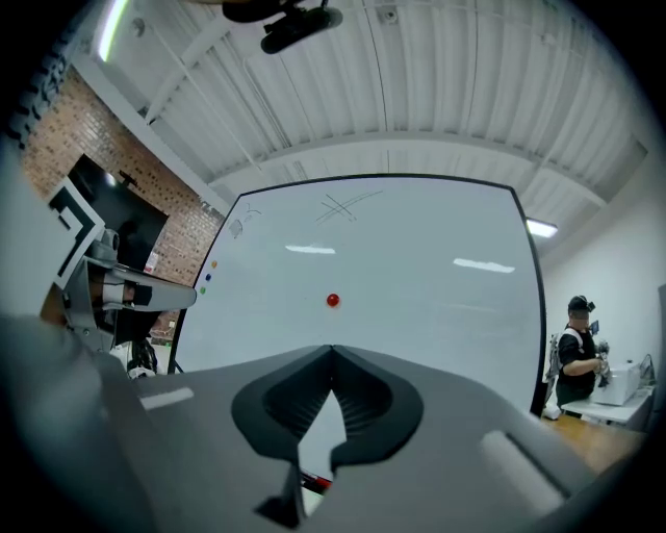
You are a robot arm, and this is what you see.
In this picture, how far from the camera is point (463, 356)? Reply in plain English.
Approximately 23.4 cm.
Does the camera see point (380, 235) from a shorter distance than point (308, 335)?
nope
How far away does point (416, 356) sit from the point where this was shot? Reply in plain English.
I'd say 26.6 cm.
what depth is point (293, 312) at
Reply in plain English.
The camera is 38.9 cm from point (293, 312).
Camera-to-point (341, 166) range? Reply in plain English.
Maybe 218.3 cm.
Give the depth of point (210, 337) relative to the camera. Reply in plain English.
Roughly 44.1 cm.
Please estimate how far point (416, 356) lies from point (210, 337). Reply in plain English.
That's roughly 62.9 cm.
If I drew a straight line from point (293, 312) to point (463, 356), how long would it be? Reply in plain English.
I get 39.8 cm.
